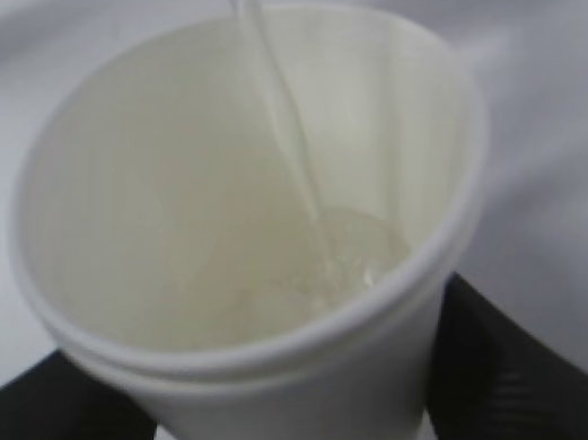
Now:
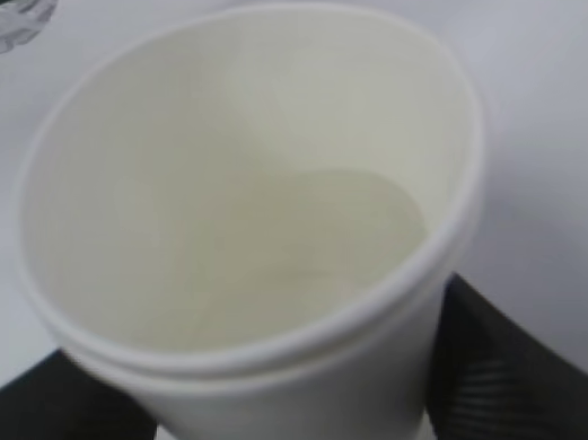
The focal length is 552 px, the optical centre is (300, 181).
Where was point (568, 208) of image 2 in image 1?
out of view
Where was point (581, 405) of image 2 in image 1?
on the gripper
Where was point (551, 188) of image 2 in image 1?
out of view
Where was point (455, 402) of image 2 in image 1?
on the gripper
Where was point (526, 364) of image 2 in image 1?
on the gripper
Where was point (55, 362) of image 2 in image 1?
on the gripper
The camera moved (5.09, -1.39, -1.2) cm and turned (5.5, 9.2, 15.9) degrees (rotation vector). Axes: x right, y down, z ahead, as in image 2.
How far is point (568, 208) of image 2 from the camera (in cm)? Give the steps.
Same point in image 1: out of view, so can't triangulate
Depth ≈ 17.5 cm
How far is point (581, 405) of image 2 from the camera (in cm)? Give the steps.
Same point in image 1: it moves with the camera, so can't triangulate
Depth ≈ 7.1 cm
